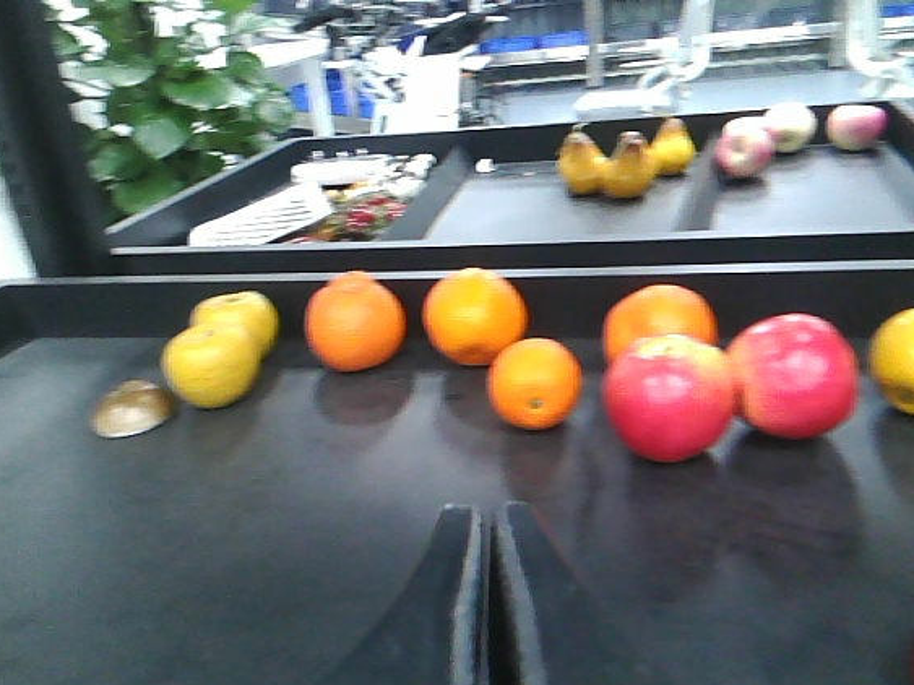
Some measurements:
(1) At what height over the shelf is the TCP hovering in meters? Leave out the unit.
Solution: 0.264
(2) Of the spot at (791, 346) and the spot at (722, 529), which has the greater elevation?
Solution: spot at (791, 346)
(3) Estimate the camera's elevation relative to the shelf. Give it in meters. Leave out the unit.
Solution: 0.344
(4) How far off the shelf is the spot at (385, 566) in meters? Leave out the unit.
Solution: 0.000
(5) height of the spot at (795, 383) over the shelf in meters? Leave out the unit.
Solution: 0.061
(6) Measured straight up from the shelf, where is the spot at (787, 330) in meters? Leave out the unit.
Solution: 0.086
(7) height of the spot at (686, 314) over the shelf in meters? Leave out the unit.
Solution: 0.069
